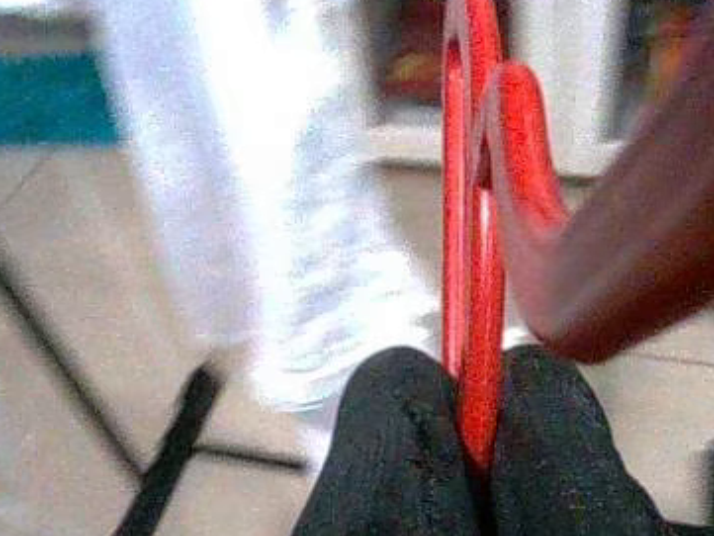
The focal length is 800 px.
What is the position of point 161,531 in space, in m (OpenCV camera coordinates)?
(-0.222, 0.299, 0.903)

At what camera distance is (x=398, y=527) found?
0.06 m

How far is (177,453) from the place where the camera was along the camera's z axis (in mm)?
963

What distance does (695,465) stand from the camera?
2.879ft

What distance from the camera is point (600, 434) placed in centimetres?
7.3

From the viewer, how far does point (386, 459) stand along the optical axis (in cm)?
6.7

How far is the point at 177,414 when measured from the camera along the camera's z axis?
101.1 centimetres

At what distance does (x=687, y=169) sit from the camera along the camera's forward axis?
0.05 metres

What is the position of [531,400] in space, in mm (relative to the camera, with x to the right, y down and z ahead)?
(17, 13, 76)

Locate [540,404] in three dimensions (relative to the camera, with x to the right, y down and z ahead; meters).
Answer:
(0.017, 0.013, 0.075)

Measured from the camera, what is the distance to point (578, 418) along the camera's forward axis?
2.89 inches

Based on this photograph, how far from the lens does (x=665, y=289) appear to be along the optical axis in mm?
57
